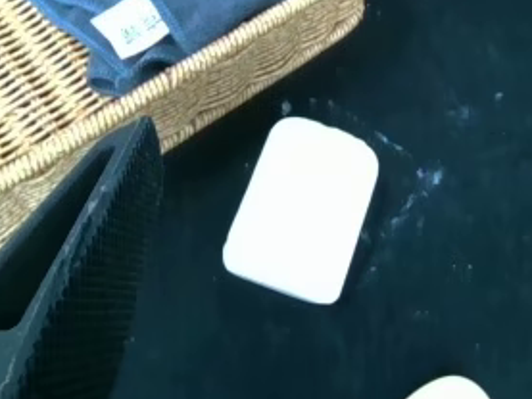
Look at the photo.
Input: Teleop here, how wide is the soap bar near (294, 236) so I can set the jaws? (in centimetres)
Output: 5.8 centimetres
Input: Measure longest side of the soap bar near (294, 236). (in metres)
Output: 0.086 metres
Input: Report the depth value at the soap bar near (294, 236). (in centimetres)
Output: 29.7 centimetres
